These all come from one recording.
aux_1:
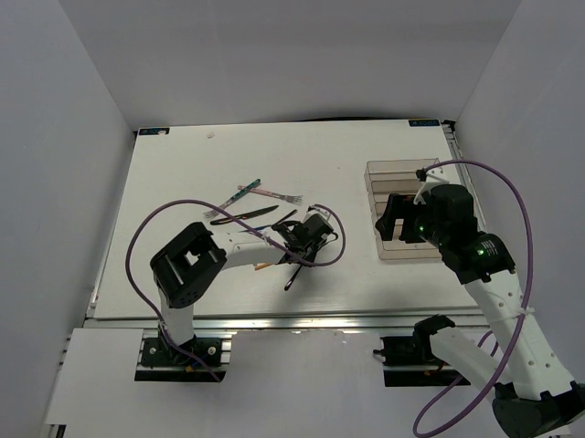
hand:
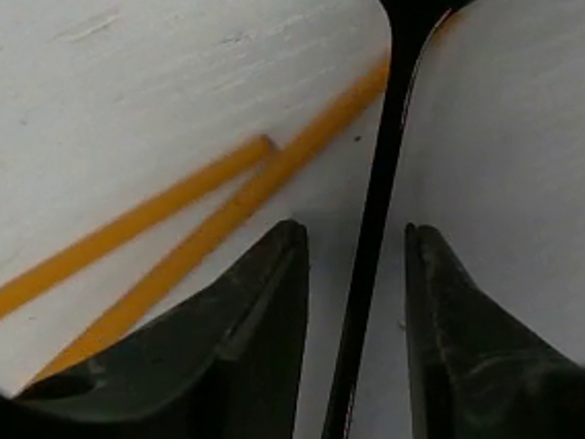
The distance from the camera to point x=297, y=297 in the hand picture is 14.3cm.
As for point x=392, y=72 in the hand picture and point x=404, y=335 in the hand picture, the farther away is point x=404, y=335 in the hand picture.
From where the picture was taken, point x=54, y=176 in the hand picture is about 15.2cm away.
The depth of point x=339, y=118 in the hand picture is 14.3cm.
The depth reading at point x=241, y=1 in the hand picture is 13.6cm.
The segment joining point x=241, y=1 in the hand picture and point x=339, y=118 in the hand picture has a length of 2.6cm.
